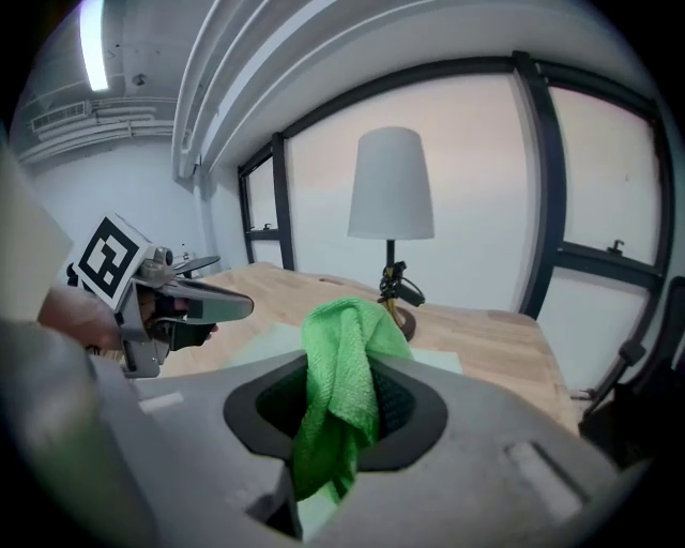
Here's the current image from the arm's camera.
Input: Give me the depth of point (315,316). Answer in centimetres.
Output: Point (315,316) sits about 10.1 cm away.
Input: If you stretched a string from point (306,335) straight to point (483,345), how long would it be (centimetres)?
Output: Roughly 36.4 cm.
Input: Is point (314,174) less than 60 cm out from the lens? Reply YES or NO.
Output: NO
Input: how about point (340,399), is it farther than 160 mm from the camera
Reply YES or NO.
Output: NO
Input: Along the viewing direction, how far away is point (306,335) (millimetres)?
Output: It's about 94 mm away.
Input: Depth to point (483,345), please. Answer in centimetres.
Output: Close to 24.7 cm.
